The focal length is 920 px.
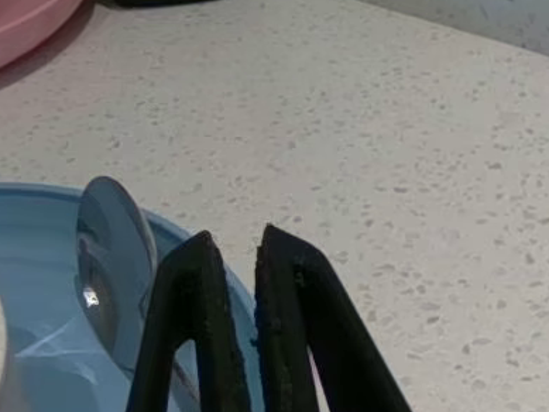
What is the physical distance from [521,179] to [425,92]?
6.6cm

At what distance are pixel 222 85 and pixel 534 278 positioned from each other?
0.535 feet

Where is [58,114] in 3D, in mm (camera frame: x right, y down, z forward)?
(-90, -37, 374)

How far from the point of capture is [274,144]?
13.47 inches

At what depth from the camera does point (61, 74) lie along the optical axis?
1.322 feet

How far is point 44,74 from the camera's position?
0.404 metres

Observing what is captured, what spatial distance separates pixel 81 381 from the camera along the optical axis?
241mm

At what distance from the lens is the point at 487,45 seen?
38.8cm

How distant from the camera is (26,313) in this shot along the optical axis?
26.3 cm

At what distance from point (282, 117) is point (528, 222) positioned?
0.106 metres

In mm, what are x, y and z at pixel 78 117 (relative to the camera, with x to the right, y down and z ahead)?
(-81, -36, 371)

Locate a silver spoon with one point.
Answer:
(116, 264)

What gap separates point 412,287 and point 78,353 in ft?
0.324

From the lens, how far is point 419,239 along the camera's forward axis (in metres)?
0.291

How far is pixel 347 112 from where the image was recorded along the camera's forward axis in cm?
35.7
